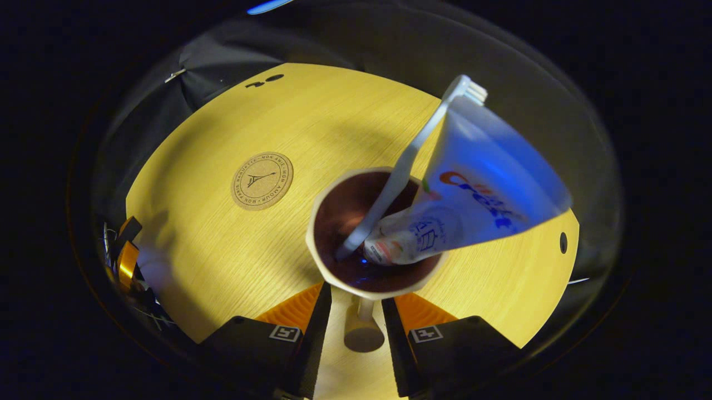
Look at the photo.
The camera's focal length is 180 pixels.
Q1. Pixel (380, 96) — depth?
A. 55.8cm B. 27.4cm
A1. B.

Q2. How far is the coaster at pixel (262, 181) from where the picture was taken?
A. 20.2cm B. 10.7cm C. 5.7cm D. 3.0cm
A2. A.

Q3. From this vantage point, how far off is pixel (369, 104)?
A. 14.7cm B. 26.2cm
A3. B.

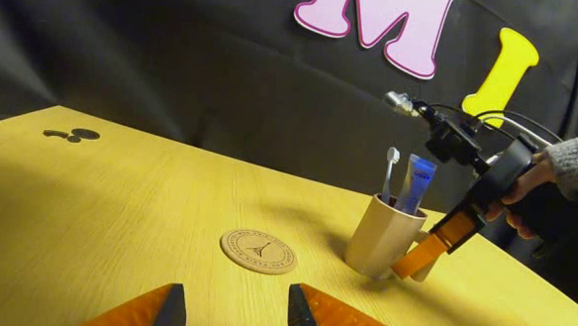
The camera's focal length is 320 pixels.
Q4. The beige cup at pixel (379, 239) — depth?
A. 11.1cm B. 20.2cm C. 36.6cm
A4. C.

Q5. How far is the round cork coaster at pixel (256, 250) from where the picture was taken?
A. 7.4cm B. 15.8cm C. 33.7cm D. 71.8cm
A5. C.

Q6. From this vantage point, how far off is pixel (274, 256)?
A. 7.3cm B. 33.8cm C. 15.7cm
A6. B.

